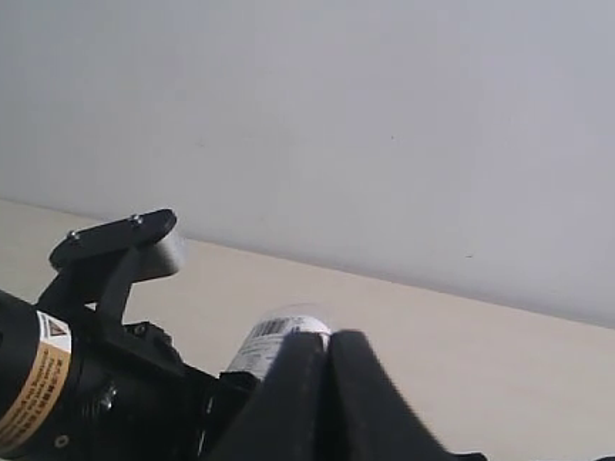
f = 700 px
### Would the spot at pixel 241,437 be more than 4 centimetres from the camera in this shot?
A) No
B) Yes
B) Yes

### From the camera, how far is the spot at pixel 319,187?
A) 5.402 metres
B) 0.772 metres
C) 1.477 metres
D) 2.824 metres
B) 0.772 metres

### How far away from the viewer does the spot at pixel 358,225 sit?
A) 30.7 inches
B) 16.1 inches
A) 30.7 inches

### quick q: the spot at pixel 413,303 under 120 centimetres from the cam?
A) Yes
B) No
A) Yes

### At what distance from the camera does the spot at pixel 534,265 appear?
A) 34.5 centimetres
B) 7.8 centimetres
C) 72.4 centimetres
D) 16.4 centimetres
C) 72.4 centimetres

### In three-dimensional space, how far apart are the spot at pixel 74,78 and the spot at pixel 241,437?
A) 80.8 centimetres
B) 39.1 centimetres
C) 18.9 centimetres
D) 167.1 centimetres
A) 80.8 centimetres

